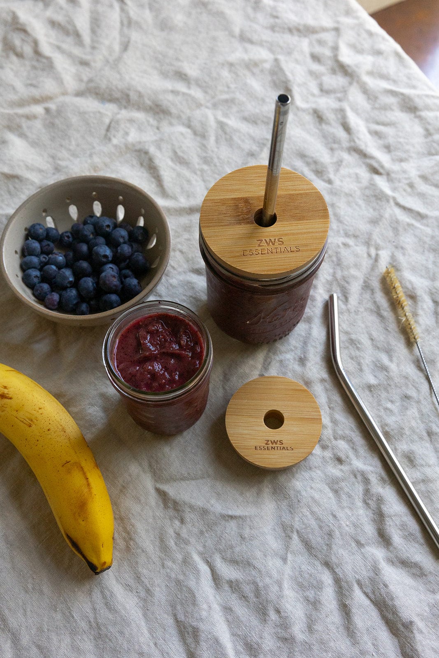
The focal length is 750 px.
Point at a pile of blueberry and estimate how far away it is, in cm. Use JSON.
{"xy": [85, 265], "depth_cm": 58.6}
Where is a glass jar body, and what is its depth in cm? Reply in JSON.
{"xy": [168, 401], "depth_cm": 50.5}
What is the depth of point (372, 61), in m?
0.74
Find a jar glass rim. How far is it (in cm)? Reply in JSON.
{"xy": [148, 311], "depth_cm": 53.9}
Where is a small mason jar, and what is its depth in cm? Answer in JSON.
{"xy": [261, 252], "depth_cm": 50.8}
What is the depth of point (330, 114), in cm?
71.0
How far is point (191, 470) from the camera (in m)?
0.56
